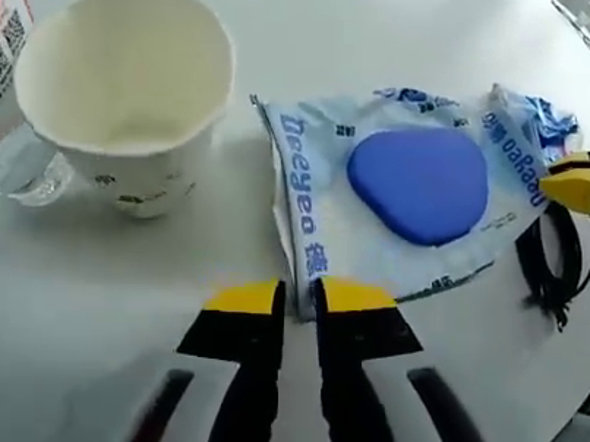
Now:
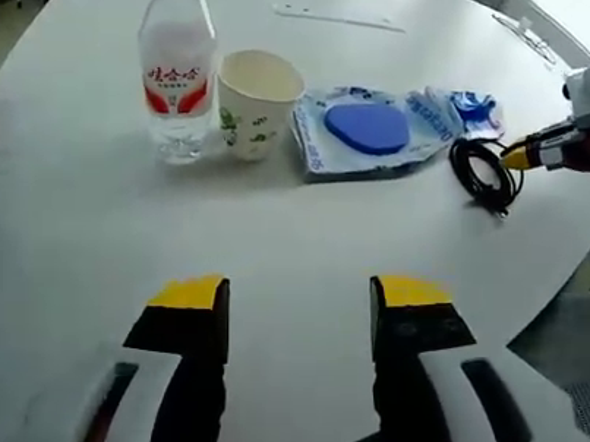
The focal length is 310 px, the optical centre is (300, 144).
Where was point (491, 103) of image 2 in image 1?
[573, 127]
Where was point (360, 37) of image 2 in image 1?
out of view
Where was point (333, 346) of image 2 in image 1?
out of view
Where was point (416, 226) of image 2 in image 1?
hidden
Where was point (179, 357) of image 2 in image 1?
on the gripper
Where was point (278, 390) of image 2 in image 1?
out of view
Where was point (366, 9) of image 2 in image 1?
out of view
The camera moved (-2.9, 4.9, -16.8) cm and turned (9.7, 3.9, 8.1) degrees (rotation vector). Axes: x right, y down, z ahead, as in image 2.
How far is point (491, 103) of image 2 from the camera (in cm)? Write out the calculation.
Match in image 1: (573, 127)
Lens distortion: too large to triangulate
Depth by eye ~ 43.2 cm
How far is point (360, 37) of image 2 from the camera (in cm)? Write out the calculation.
Match in image 1: out of view, so can't triangulate
Depth by eye ~ 52.6 cm
